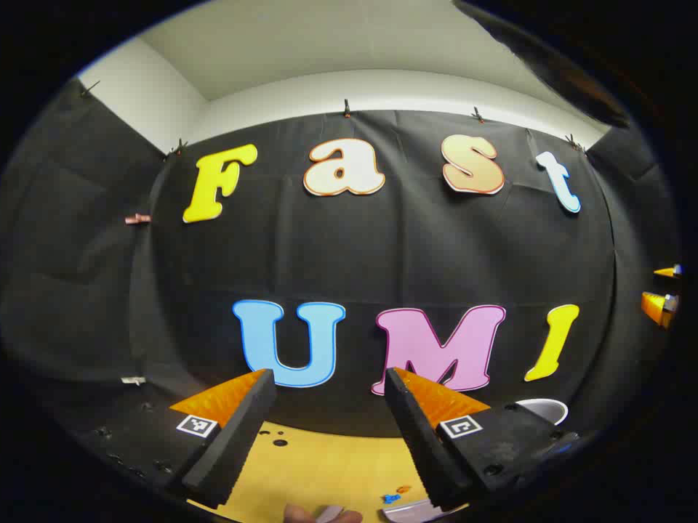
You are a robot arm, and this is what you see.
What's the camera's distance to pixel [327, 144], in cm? 60.5 cm
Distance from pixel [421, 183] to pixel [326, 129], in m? 0.353 m
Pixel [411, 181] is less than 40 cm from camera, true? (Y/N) N
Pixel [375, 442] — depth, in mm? 563 mm
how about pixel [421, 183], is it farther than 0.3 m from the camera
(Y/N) Y
